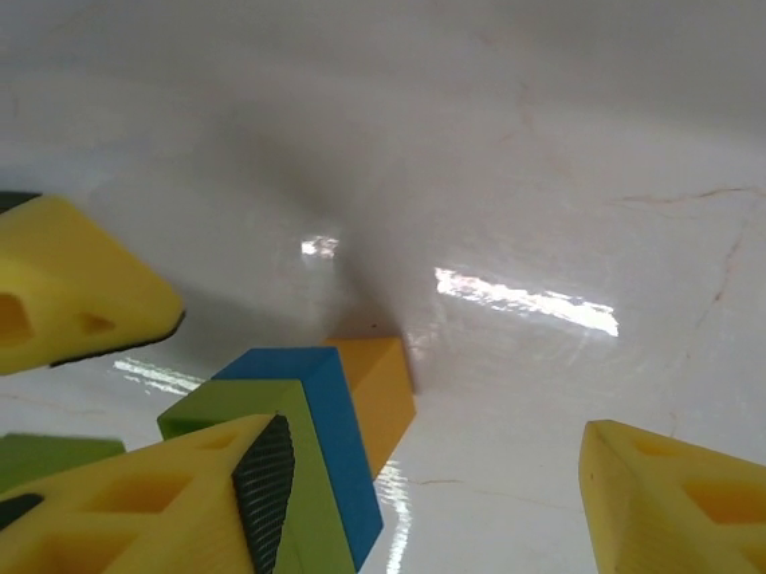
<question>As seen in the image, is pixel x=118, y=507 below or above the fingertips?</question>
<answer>Pixel x=118, y=507 appears below the fingertips in the image.</answer>
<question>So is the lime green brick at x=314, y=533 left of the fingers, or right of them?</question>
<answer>With the gripper as reference, the lime green brick at x=314, y=533 sits to the left.</answer>
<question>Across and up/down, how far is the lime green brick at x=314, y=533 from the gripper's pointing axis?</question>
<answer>The alignment correction needed for the lime green brick at x=314, y=533 in the gripper frame is 1.2 in left and 2.0 in down.</answer>
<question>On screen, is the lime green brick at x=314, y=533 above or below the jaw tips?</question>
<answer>In the shot, the lime green brick at x=314, y=533 is below the jaw tips.</answer>
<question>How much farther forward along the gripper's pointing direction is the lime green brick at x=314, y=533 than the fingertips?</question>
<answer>The approach depth from the fingertips to the lime green brick at x=314, y=533 is about 0.7 in.</answer>
